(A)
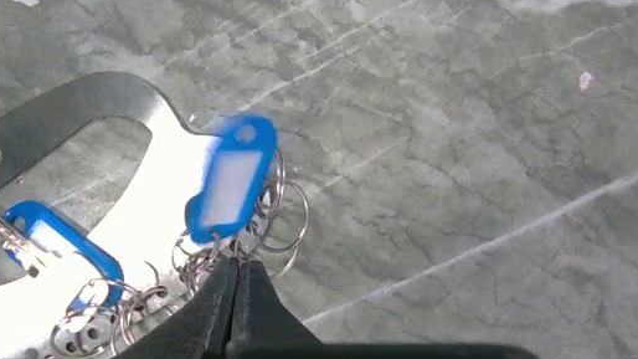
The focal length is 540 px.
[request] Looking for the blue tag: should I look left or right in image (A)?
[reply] left
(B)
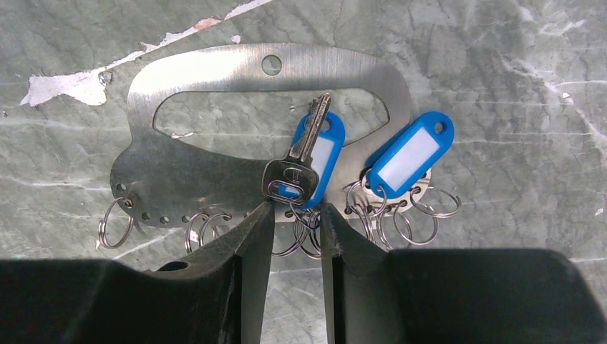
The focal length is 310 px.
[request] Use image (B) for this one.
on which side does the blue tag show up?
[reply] right
